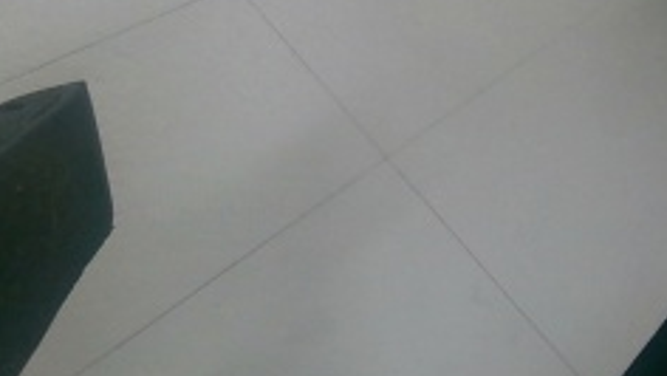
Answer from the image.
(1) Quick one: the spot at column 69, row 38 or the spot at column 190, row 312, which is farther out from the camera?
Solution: The spot at column 69, row 38.
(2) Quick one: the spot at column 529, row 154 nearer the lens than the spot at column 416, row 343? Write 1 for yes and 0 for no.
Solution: 0
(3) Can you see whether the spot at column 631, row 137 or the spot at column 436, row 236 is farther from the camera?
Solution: The spot at column 631, row 137.
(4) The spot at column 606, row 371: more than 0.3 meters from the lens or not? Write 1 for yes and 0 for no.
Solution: 0
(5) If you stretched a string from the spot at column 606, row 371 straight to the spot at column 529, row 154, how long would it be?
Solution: 0.084 meters.
